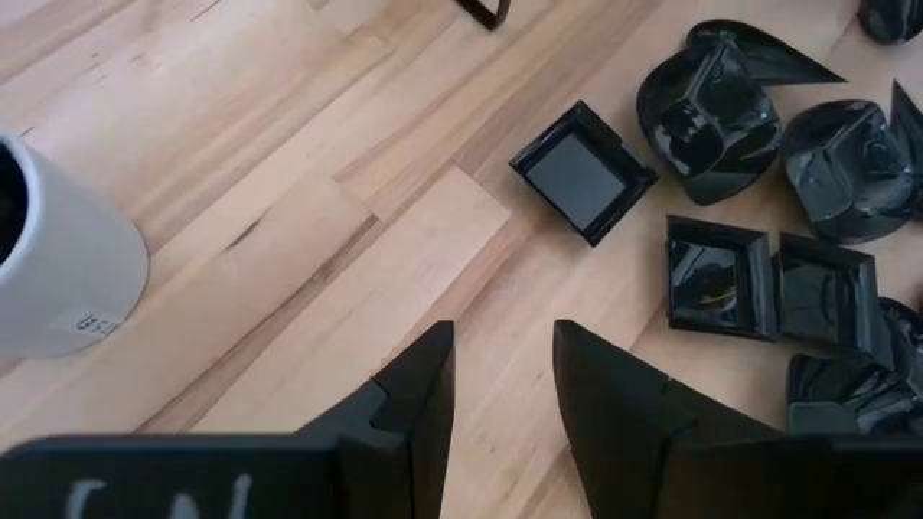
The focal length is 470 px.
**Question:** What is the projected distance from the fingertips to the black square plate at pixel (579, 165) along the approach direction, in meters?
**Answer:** Approx. 0.163 meters.

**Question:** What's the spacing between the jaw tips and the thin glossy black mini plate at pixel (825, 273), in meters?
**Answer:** Approximately 0.250 meters.

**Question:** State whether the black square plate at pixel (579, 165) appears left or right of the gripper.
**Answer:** I'm going with right.

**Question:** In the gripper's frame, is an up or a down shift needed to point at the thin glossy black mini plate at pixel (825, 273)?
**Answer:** Go down.

